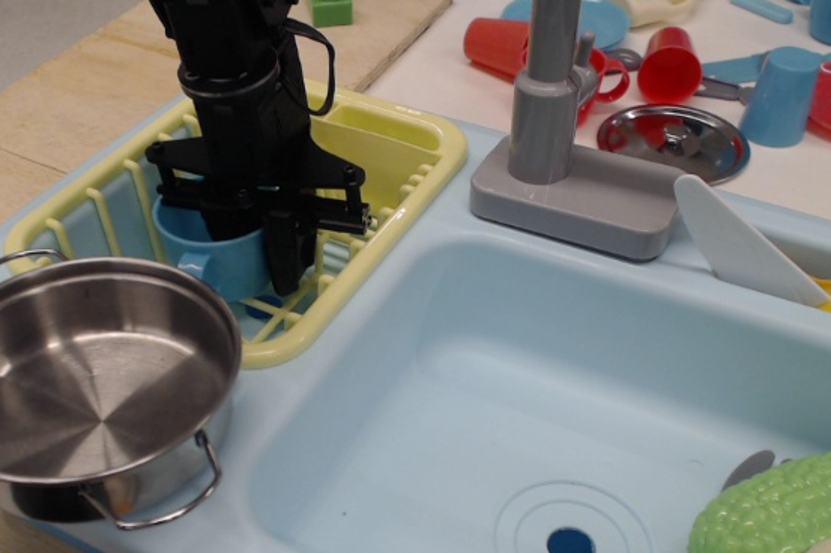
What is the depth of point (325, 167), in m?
0.38
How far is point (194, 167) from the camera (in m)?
0.39
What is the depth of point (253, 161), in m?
0.38
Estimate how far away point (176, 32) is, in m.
0.34
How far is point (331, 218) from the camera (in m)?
0.40
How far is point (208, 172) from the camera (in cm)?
39.0
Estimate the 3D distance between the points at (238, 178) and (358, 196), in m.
0.05
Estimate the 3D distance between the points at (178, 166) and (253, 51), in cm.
7.4
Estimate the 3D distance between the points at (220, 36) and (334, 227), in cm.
9.6
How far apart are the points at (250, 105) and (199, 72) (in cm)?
2.2
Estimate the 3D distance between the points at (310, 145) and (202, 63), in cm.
6.5
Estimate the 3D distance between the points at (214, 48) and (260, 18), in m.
0.02
